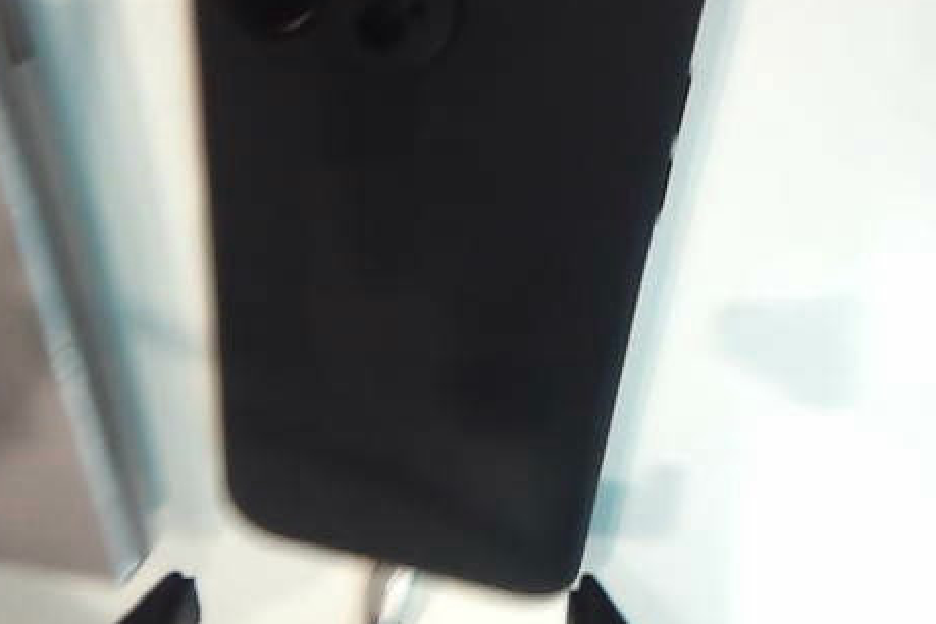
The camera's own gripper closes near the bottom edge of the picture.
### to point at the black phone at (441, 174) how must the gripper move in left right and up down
0.1 inches to the right; 0.5 inches up.

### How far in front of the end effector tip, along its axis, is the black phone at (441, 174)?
About 2.9 inches.

